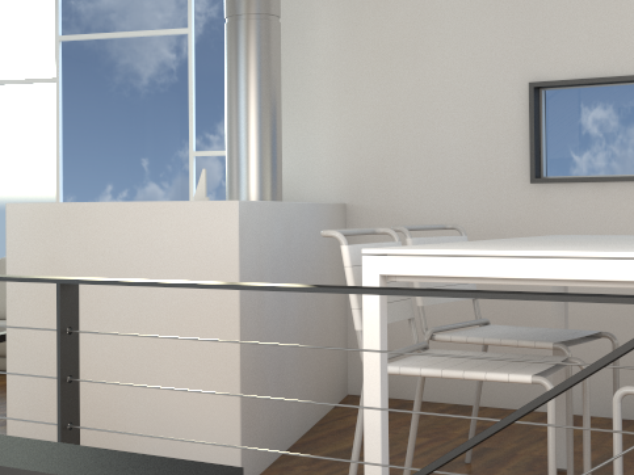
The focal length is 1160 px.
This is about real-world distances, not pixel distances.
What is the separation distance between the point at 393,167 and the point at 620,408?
8.83 ft

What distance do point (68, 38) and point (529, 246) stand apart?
6.11 metres

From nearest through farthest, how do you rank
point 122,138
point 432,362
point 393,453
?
point 432,362 < point 393,453 < point 122,138

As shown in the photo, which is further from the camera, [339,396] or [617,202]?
[339,396]

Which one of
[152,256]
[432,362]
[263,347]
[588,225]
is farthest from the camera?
[588,225]

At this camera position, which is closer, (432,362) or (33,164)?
(432,362)

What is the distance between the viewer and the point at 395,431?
4.37 metres

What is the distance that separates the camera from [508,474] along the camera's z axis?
3691 mm

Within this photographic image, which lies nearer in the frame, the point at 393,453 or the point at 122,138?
the point at 393,453

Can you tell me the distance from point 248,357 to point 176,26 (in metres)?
4.96

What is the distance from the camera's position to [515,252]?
2370 mm

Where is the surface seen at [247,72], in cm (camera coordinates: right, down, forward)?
(-26, -63, 442)

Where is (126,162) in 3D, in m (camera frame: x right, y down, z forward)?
(-1.34, -0.53, 8.13)

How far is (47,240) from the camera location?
3505 millimetres

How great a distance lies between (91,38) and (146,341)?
5116 millimetres

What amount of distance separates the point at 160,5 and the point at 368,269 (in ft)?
19.4

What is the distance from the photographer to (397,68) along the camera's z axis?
5.07 metres

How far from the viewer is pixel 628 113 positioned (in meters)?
4.73

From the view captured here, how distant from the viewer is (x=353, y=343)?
5204 mm

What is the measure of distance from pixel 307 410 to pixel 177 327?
1061 millimetres

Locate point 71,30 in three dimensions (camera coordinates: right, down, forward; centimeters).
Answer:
(-176, -149, 819)

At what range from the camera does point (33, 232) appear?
351 cm

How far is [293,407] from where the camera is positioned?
13.5ft
